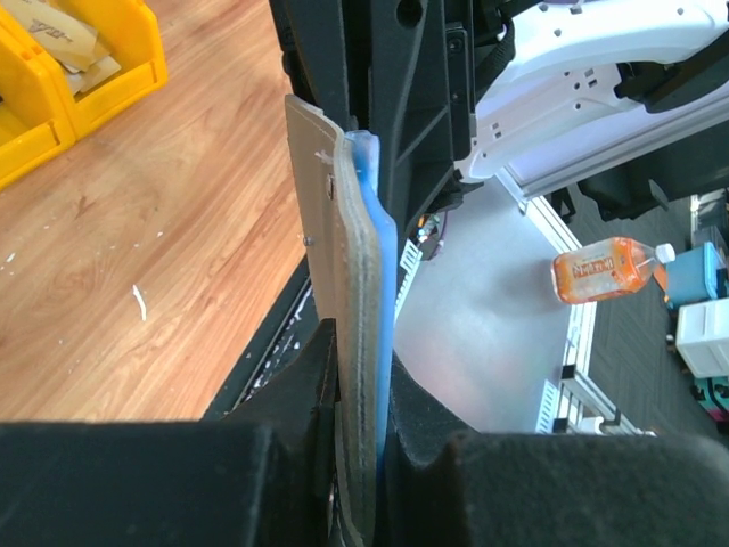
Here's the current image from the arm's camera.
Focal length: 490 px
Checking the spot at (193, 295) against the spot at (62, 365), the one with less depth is the spot at (62, 365).
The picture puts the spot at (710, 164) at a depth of 89 inches.
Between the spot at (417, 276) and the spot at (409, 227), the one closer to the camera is the spot at (409, 227).
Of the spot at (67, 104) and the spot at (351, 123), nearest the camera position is the spot at (351, 123).
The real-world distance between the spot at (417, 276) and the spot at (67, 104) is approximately 18 inches.
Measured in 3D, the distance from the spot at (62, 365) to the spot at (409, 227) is 14 inches.
